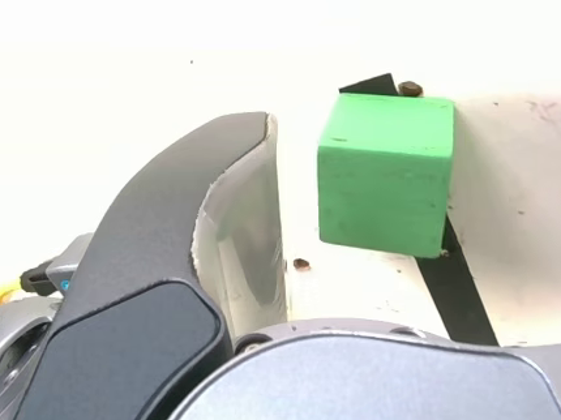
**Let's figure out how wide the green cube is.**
About 0.040m across.

